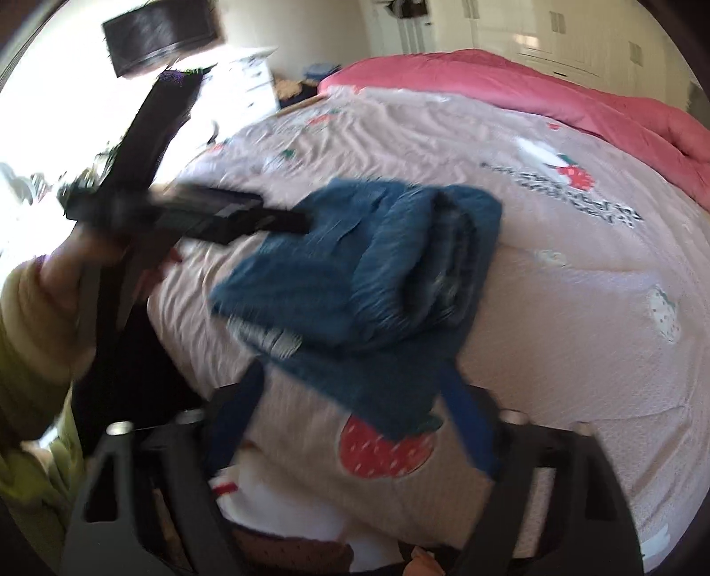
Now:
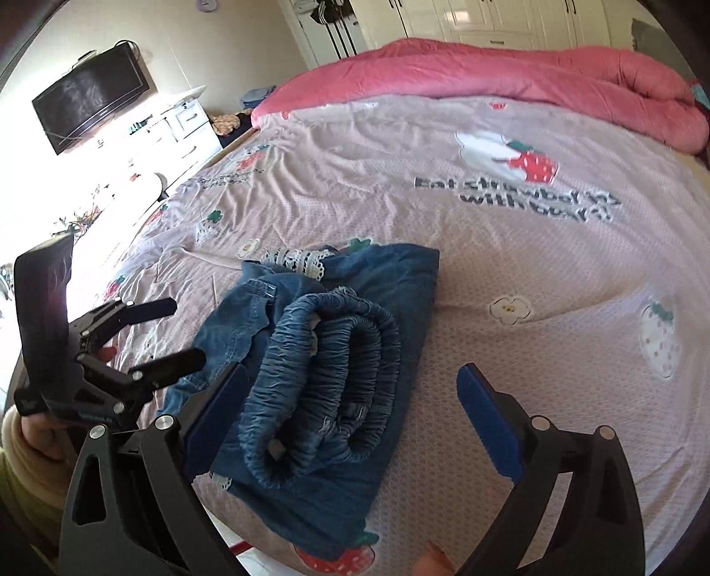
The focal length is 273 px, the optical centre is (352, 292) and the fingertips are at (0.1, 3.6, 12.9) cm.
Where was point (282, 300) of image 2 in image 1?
[389, 197]
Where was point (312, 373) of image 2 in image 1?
[427, 240]
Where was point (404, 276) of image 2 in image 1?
[480, 209]
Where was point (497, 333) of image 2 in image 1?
[543, 269]
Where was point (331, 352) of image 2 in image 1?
[442, 229]
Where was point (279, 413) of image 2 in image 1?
[409, 260]
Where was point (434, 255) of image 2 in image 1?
[501, 205]
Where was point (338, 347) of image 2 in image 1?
[447, 227]
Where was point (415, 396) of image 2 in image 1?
[480, 299]
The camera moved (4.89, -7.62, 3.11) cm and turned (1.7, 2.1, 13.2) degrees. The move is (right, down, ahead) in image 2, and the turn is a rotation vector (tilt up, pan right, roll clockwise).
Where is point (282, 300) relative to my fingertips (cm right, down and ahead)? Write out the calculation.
In image 1: (389, 197)
Lens distortion: small
With the camera's turn undone = (389, 197) rotated by (-1.7, -2.1, -13.2) degrees = (357, 201)
Shift in y = 201 - 300 = -99 px
Pixels from centre = 201 - 292 = -91 px
Depth = (focal length * move down - pixels from centre * move ahead) / shift = (273 * (-7.62) - (-91) * 3.11) / (-99) = (-2080.26 - (-283.01)) / (-99) = -1797.25 / (-99) = 18.2 cm
Right of the camera = (x - centre x) * depth / focal length = (282 - 352) * 18.2 / 273 = -4.7 cm
Down from the camera = (y - centre y) * depth / focal length = (300 - 292) * 18.2 / 273 = 0.5 cm
Offset = (right, down, depth) - fingertips = (-4.7, 0.5, 18.2) - (0.1, 3.6, 12.9) = (-4.8, -3.1, 5.3) cm
Between the fingers? no
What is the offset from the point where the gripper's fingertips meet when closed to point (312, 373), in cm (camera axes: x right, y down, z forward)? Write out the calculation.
In image 1: (427, 240)
Lens distortion: small
With the camera's turn undone = (427, 240) rotated by (-1.7, -2.1, -13.2) degrees = (403, 234)
Shift in y = 234 - 373 = -139 px
Pixels from centre = 234 - 292 = -58 px
Depth = (focal length * move down - pixels from centre * move ahead) / shift = (273 * (-7.62) - (-58) * 3.11) / (-139) = (-2080.26 - (-180.38)) / (-139) = -1899.88 / (-139) = 13.7 cm
Right of the camera ~ -2.1 cm
Down from the camera ~ 4.3 cm
Offset = (right, down, depth) - fingertips = (-2.1, 4.3, 13.7) - (0.1, 3.6, 12.9) = (-2.2, 0.7, 0.8) cm
Between the fingers? maybe
